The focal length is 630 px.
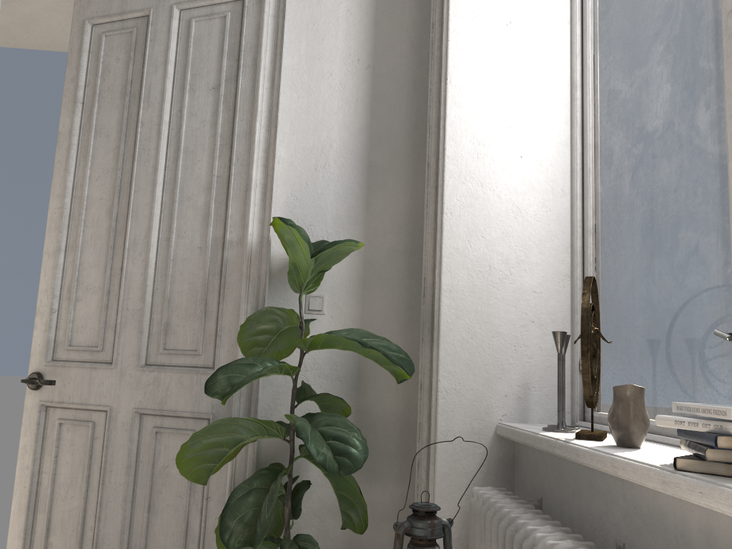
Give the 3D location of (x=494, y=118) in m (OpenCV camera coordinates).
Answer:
(0.46, -0.58, 2.28)

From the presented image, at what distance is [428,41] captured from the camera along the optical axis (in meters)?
2.70

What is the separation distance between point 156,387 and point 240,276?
1.87ft

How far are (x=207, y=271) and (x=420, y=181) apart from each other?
0.94 meters

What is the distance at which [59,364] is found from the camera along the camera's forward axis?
8.94ft

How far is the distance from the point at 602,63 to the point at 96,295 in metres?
2.22

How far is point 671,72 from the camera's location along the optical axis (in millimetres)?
1718

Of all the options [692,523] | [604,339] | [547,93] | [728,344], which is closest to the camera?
[692,523]

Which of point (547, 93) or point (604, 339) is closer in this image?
point (604, 339)

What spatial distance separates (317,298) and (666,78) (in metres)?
1.41

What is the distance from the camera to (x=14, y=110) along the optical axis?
3739cm

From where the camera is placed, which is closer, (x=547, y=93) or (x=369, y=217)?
(x=547, y=93)

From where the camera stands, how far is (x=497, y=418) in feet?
6.96

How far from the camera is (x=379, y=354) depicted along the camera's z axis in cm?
201

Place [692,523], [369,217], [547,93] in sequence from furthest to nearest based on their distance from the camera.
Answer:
[369,217] > [547,93] > [692,523]

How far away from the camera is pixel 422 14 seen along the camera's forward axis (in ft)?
8.90

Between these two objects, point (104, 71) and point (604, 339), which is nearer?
point (604, 339)

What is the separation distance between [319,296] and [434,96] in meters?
0.88

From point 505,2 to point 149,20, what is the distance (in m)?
1.59

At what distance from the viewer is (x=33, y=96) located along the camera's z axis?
1471 inches

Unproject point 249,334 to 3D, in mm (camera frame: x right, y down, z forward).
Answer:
(-426, 199, 2322)

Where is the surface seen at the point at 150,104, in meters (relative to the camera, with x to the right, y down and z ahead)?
(-0.95, -0.77, 2.79)

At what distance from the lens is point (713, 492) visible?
0.95 m
